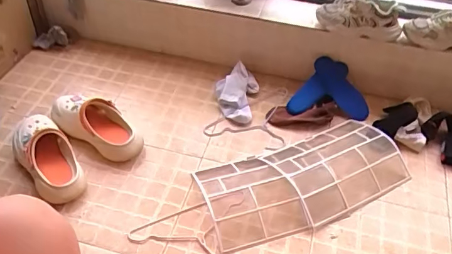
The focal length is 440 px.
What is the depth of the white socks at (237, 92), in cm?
125.5
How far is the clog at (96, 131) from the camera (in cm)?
111.7
